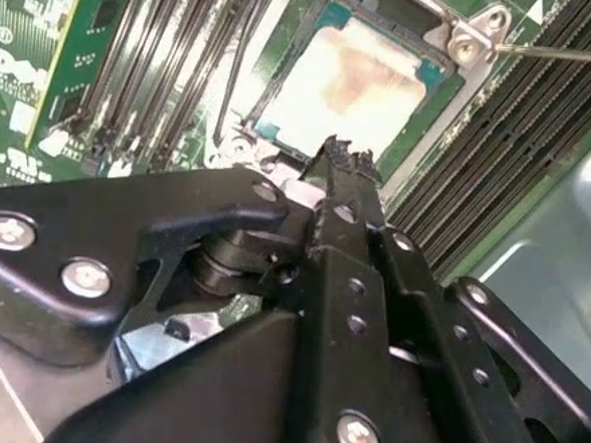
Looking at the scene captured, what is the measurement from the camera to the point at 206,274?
0.358ft

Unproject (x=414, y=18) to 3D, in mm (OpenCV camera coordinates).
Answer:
(38, -65, 169)

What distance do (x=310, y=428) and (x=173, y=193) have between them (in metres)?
0.05

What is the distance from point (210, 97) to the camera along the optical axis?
0.19 meters

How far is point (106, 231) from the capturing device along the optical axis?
8.0cm

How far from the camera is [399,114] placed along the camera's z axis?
182 millimetres

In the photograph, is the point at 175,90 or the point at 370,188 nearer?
the point at 370,188

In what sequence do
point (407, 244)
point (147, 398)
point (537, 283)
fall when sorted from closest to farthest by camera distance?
point (147, 398), point (407, 244), point (537, 283)

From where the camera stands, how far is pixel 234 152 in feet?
0.63

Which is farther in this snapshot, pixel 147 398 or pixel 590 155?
pixel 590 155

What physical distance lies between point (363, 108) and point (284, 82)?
28 millimetres

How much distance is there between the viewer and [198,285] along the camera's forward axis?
10.9cm

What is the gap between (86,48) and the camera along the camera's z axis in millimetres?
160

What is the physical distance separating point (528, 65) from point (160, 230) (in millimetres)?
144

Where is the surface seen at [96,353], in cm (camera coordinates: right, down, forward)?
(-2.6, 1.7, 7.0)

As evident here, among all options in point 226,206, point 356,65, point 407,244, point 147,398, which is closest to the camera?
point 147,398

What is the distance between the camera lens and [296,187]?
141mm

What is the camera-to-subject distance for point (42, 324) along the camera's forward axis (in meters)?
0.07

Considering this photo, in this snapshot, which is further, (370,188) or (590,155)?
(590,155)

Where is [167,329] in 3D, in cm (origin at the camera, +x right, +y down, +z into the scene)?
(-6.1, 5.1, 25.4)

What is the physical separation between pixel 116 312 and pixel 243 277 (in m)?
0.04

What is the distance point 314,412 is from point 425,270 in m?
0.06

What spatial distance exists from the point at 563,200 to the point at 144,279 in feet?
0.55
